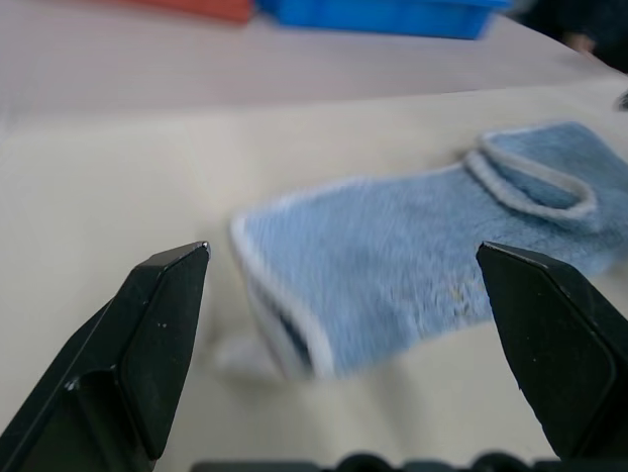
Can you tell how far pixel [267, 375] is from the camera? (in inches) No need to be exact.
6 inches.
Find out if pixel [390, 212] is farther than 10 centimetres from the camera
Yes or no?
Yes.
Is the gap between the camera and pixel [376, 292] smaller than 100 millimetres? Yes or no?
No.
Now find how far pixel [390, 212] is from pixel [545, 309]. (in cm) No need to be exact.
16 centimetres.
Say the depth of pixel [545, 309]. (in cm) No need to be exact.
8 centimetres.
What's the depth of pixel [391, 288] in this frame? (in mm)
191 millimetres.
